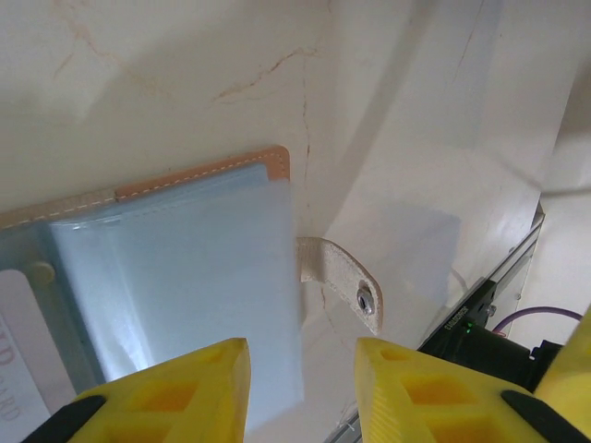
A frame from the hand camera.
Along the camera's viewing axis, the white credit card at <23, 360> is 3.1 inches out.
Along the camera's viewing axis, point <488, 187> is 12.1 inches out.
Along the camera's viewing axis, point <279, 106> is 4.8 inches out.
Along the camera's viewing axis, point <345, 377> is 8.7 inches out.
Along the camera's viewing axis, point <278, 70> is 4.6 inches out.
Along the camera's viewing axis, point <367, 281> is 5.0 inches out.
